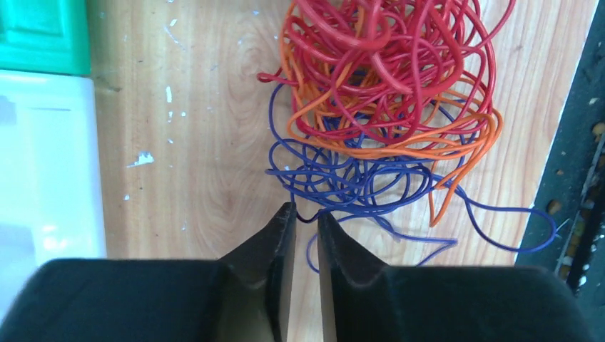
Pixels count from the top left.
Measured from the camera, the closer of point column 368, row 234 and point column 349, row 91 is point column 349, row 91.
The actual distance between point column 349, row 91 and point column 240, row 286 is close to 3.9in.
Given point column 375, row 46 and point column 41, row 252, the farther one from the lens is point column 41, row 252.
Between point column 240, row 286 and point column 259, row 35, the greater distance from the camera belongs to point column 259, row 35.
The z-distance from the camera to point column 237, row 116 is 6.8in.
Straight-line distance, point column 237, row 116 to point column 368, row 234: 4.0in.
